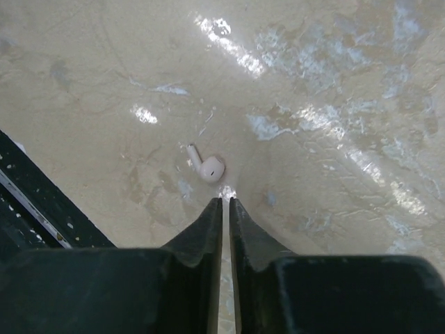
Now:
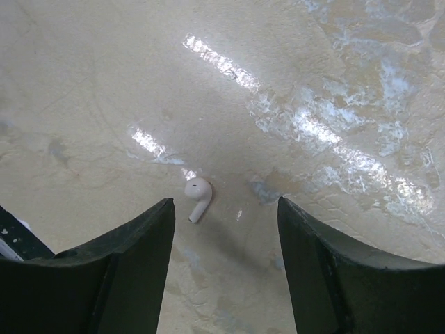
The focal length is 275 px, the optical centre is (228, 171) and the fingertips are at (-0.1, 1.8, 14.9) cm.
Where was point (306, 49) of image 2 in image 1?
out of view
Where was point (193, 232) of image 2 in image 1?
[189, 164]
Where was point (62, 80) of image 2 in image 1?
[70, 0]
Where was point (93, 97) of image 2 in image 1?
[100, 20]
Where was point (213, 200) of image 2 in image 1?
[212, 132]
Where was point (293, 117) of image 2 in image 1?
[300, 53]
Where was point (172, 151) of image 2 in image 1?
[176, 80]
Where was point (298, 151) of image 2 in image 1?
[301, 88]
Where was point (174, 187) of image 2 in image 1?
[174, 117]
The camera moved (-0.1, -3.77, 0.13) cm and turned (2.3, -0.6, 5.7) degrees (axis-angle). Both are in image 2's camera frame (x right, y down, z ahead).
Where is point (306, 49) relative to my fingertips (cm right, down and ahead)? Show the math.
Match in image 1: out of view, so can't triangulate
Estimated depth ~ 17.0 cm
Right of the camera = (x - centre x) * depth / focal length = (306 - 228) * 17.0 / 275 = 4.8 cm
Down from the camera = (y - centre y) * depth / focal length = (49 - 171) * 17.0 / 275 = -7.5 cm
Offset = (right, down, depth) - fingertips = (4.8, -7.5, 17.0) - (-0.1, 1.8, 14.9) = (4.9, -9.3, 2.1) cm
Would the fingertips close on that exact spot? no
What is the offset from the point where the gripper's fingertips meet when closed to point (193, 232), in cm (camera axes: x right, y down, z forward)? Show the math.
Match in image 1: (189, 164)
Lens distortion: small
Corrected for the turn = (189, 164) rotated by (-2.3, 0.6, -5.7) degrees = (192, 179)
Parallax in y = 179 - 232 = -53 px
Pixels from centre = 179 - 171 = 8 px
Depth = (focal length * move down - pixels from centre * move ahead) / parallax = (275 * (-3.77) - 8 * 0.13) / (-53) = (-1036.75 - 1.04) / (-53) = -1037.79 / (-53) = 19.6 cm
Right of the camera = (x - centre x) * depth / focal length = (193 - 228) * 19.6 / 275 = -2.5 cm
Down from the camera = (y - centre y) * depth / focal length = (232 - 171) * 19.6 / 275 = 4.3 cm
Offset = (right, down, depth) - fingertips = (-2.5, 4.3, 19.6) - (-0.1, 1.8, 14.9) = (-2.4, 2.5, 4.7) cm
Would the fingertips close on that exact spot? no
